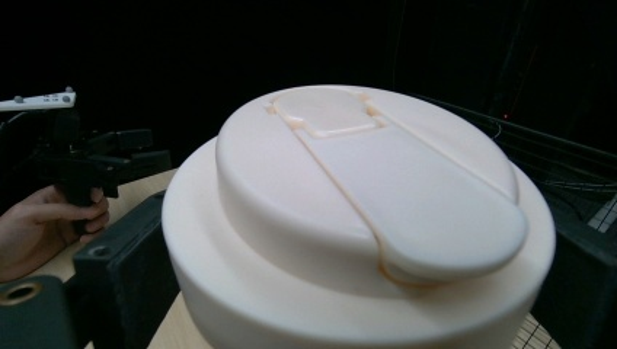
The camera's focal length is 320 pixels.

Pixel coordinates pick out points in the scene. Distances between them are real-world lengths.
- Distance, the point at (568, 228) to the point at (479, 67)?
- ~5.4 ft
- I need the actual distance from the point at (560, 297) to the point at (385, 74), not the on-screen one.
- ~5.5 ft
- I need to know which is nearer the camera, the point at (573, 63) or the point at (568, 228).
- The point at (568, 228)
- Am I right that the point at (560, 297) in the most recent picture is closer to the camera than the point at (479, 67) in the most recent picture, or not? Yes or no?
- Yes
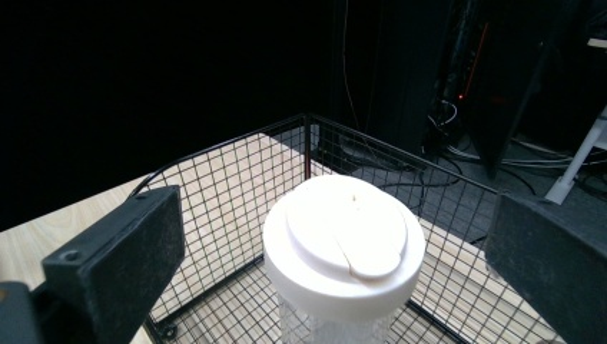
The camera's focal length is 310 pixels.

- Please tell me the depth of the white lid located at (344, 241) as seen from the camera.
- ~0.5 ft
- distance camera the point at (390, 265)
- ~0.4 ft
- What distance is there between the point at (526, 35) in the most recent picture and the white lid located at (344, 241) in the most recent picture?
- ~5.2 ft
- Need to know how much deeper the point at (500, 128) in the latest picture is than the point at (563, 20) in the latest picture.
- ~1.0 ft
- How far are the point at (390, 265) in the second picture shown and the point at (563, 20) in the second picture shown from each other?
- ~4.8 ft
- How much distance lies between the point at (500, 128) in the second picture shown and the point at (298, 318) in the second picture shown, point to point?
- ~5.2 ft
